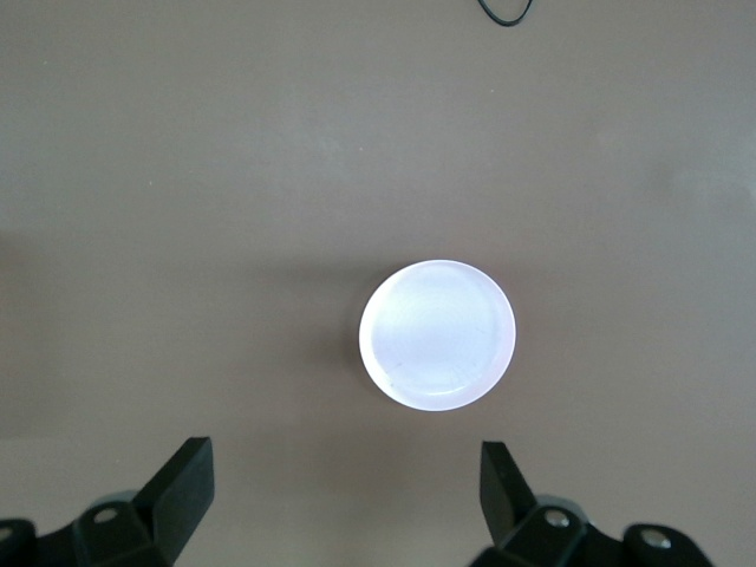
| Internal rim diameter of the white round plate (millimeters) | 172 |
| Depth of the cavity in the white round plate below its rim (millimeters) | 11 |
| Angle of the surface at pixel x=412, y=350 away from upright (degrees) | 89 |
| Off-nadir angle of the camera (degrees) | 10 |
